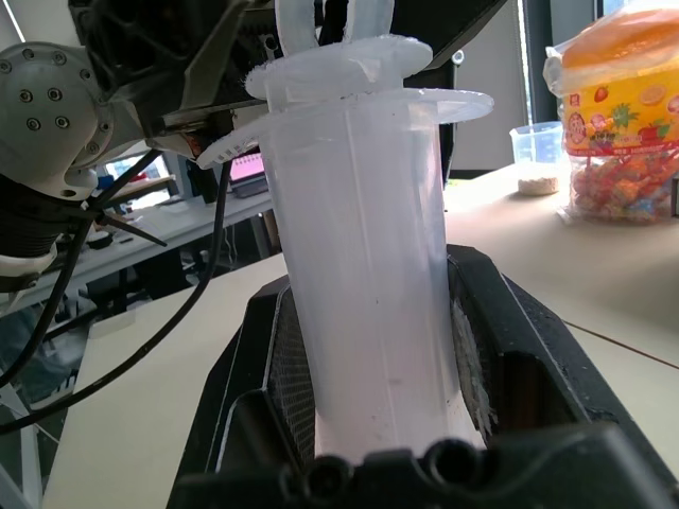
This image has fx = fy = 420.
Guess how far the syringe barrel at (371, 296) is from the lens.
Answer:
0.076 meters
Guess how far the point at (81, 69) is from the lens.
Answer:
0.177 meters
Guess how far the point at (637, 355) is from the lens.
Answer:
0.267 meters
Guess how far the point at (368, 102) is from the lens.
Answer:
0.066 meters
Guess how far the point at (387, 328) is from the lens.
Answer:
0.078 meters
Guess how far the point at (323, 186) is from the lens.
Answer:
0.071 meters
